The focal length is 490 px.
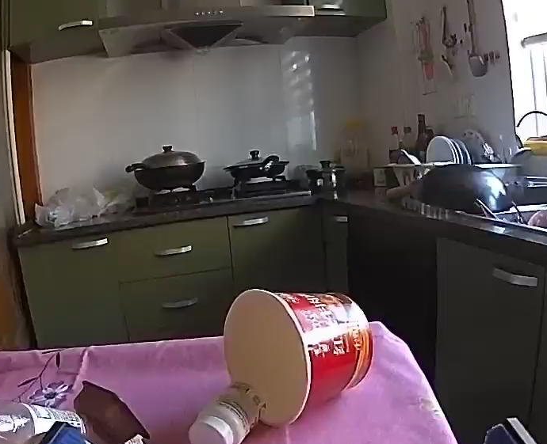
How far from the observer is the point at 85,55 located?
224.5 centimetres

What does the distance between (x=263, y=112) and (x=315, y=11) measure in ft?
2.039

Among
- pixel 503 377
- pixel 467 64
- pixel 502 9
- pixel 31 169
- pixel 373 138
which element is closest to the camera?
pixel 503 377

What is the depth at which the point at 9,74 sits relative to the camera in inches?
75.48

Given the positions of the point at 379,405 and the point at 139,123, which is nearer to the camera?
the point at 379,405

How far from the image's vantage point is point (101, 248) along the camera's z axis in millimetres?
1855

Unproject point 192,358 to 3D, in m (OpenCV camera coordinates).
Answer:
(-0.106, 0.176, 0.607)

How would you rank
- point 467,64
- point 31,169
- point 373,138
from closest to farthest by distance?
point 467,64
point 31,169
point 373,138

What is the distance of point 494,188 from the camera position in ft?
4.122

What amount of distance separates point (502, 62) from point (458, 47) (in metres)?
0.276

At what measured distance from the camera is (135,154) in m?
2.336

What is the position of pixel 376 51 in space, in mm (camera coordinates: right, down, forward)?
(528, -902, 2394)

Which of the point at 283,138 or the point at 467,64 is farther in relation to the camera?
the point at 283,138

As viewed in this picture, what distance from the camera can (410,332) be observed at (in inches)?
54.12

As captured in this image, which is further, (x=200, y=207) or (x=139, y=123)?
(x=139, y=123)

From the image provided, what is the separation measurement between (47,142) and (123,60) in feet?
1.816

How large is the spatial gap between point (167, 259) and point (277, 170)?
0.655 metres

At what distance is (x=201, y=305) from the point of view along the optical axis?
1.968 m

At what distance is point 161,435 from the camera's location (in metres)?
0.446

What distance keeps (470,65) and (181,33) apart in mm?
1261

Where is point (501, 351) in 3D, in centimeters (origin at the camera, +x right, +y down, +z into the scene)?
(50.1, 27.1, 95.6)

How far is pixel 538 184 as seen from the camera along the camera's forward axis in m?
1.368

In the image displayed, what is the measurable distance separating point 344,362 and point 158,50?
7.335ft
